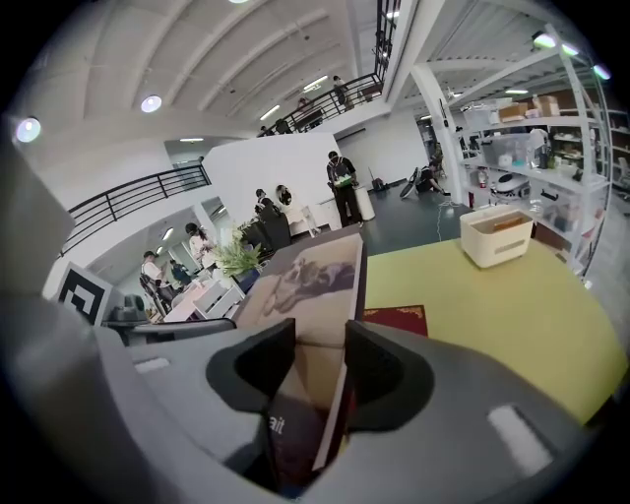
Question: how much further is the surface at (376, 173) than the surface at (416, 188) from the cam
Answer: 5.2 ft

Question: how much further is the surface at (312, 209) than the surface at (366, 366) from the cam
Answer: 11.7 ft

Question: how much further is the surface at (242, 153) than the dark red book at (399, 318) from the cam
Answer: 9.5 ft

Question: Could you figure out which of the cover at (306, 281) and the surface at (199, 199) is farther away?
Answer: The surface at (199, 199)

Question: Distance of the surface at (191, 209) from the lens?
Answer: 11.2 ft

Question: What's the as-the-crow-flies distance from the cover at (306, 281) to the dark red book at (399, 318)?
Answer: 0.9 ft

